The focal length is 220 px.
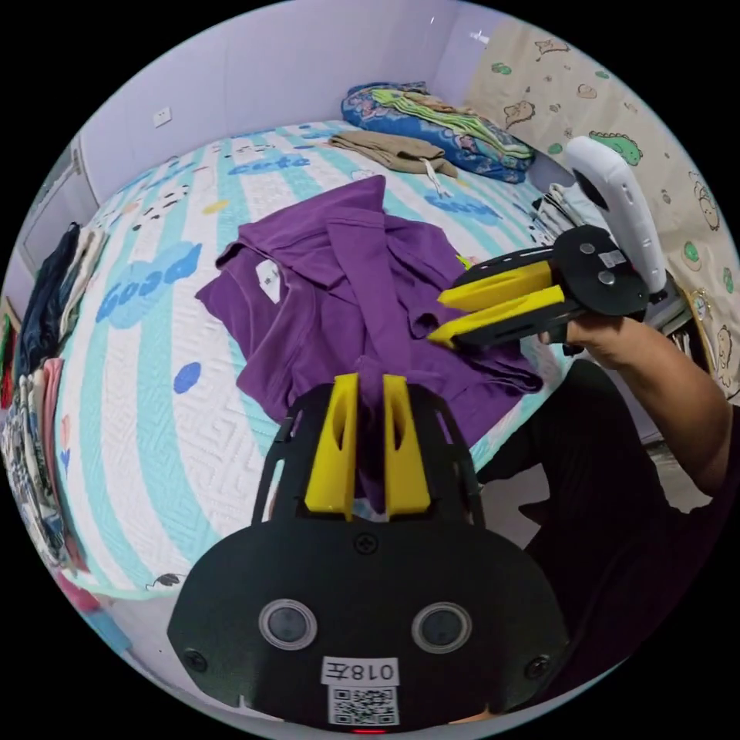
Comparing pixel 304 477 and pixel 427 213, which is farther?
pixel 427 213

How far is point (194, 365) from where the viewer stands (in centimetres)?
16.2

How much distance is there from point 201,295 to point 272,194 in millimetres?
261

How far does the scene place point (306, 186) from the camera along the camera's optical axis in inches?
11.96

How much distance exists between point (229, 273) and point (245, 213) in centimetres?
18.1

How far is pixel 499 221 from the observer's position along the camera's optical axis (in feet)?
1.31

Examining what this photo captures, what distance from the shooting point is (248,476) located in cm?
13.9

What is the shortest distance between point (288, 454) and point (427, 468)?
5.3cm

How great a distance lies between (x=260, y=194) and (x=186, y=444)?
42.4 cm

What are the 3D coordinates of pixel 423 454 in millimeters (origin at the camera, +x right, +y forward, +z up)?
(19, 78, -30)

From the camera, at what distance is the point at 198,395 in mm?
153

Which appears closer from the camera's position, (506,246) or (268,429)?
(268,429)

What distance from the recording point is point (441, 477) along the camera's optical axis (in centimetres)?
6.9

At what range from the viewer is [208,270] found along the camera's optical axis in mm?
208

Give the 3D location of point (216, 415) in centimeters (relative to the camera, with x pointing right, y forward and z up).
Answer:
(-13.0, 14.9, -3.2)

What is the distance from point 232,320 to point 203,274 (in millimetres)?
117

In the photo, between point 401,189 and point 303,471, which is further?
point 401,189

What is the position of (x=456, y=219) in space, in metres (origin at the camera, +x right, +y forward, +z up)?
(0.164, 0.342, 0.309)

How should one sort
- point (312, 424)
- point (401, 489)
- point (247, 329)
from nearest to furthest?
point (401, 489) < point (312, 424) < point (247, 329)

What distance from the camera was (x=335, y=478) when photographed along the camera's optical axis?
7.0 cm

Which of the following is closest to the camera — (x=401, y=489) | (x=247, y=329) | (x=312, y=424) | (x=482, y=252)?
(x=401, y=489)

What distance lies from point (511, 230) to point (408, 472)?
0.60m

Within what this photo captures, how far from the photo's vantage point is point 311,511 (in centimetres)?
6.1
